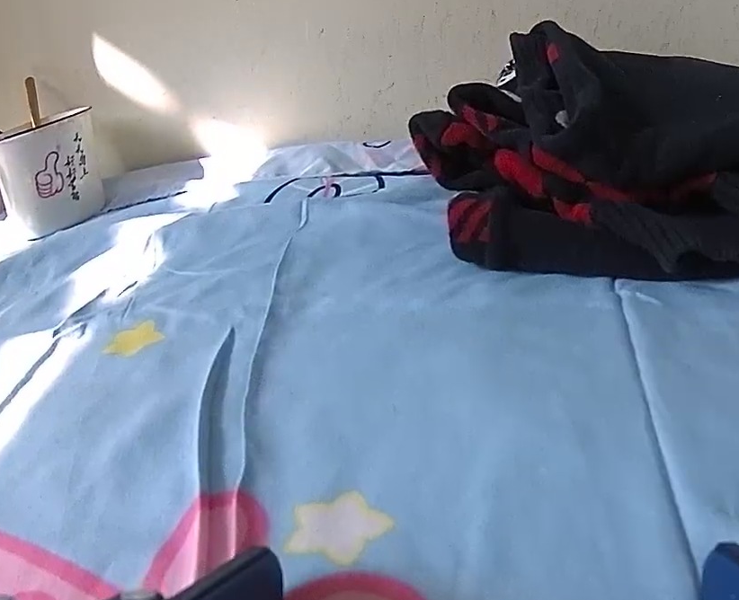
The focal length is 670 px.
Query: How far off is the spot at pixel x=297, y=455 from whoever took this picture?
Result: 19.5 cm
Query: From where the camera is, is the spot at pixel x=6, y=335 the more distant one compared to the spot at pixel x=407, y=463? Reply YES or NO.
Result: YES
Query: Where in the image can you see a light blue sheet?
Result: x=485, y=392
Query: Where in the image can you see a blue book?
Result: This photo doesn't show any blue book.
